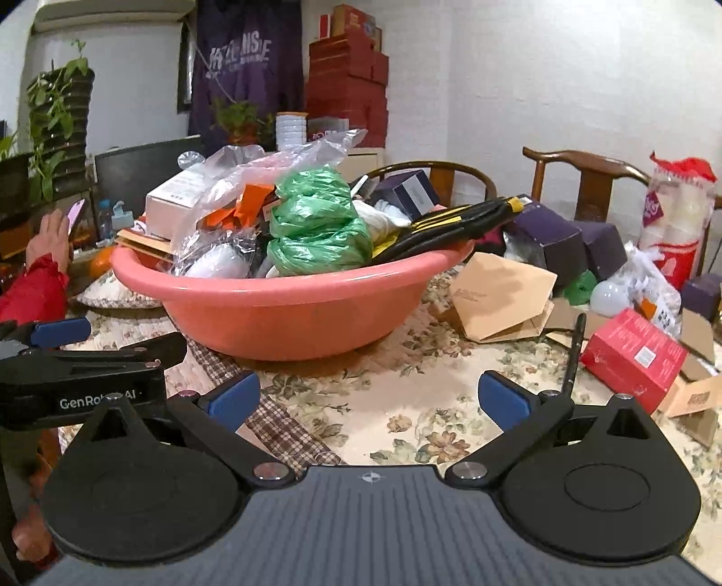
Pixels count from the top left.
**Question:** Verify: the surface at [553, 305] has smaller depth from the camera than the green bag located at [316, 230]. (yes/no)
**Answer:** no

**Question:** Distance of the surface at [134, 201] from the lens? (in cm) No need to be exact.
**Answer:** 99 cm

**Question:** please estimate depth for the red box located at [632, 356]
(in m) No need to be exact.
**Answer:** 0.22 m

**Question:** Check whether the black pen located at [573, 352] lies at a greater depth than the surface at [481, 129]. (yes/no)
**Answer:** no

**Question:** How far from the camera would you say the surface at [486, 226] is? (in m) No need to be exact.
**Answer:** 0.21 m

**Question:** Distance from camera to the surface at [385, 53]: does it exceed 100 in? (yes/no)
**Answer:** no

